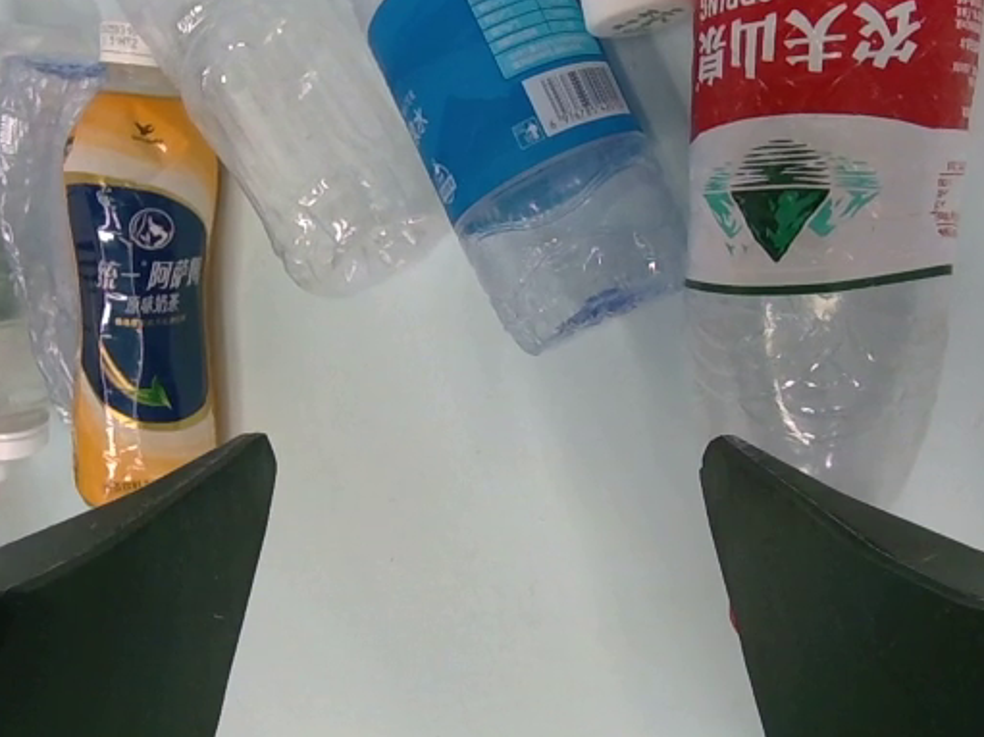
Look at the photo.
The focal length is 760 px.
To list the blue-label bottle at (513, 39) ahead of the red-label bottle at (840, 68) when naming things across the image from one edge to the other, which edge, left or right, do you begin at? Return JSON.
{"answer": "left"}
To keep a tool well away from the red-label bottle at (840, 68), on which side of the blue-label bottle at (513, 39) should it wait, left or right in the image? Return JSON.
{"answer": "left"}
